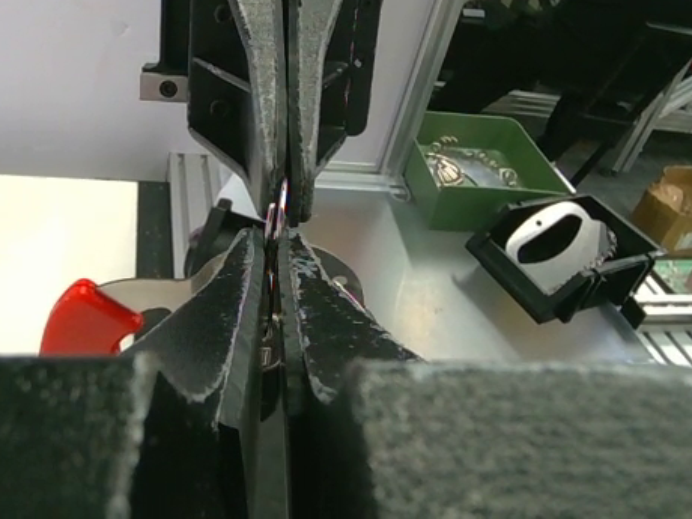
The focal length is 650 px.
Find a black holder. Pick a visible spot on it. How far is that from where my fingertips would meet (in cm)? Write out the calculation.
Where the fingertips would meet: at (277, 245), depth ≈ 14.9 cm
Black holder: at (605, 285), depth ≈ 70.9 cm
Ahead = object depth - fingertip depth = 70.9 - 14.9 = 56.0 cm
Right of the fingertips ≈ 35.3 cm
Down from the fingertips ≈ 11.3 cm
Distance = sqrt(ahead^2 + right^2 + down^2) = sqrt(56.0^2 + 35.3^2 + 11.3^2) = 67.2 cm
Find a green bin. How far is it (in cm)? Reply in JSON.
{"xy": [459, 206], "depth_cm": 79.5}
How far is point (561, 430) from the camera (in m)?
0.031
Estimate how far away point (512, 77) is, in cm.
219.7
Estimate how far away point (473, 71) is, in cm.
237.8
